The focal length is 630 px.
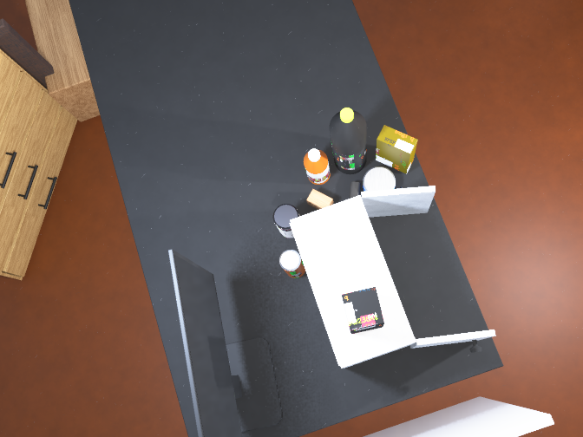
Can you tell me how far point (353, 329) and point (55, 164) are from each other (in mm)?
1637

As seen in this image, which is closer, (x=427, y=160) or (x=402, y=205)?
(x=402, y=205)

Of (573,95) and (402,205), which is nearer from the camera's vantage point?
(402,205)

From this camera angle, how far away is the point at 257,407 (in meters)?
1.562

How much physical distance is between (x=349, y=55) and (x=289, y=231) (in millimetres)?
554

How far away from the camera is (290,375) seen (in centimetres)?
158.1

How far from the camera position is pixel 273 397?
1563mm

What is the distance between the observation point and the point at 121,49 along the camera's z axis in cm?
185.6

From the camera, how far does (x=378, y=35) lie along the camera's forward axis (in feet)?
8.101

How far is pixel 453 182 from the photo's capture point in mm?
2297

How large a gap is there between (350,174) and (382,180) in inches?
3.70

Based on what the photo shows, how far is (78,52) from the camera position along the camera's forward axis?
2299 mm

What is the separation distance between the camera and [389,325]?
1376mm

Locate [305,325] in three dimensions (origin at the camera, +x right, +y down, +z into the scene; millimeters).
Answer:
(37, 275, 1605)

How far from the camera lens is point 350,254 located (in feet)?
4.670

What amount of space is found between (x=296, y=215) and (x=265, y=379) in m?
0.421

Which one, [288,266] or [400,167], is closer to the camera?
[288,266]

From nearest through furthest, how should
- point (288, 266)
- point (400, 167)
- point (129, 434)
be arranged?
point (288, 266), point (400, 167), point (129, 434)

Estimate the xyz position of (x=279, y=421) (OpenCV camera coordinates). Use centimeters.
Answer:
(-2.9, 50.4, 155.0)

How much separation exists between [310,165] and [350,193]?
153 millimetres

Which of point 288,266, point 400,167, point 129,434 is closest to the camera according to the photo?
point 288,266

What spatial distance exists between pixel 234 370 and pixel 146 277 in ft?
1.148

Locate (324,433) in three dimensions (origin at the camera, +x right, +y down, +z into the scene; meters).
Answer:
(0.112, 0.740, 2.146)
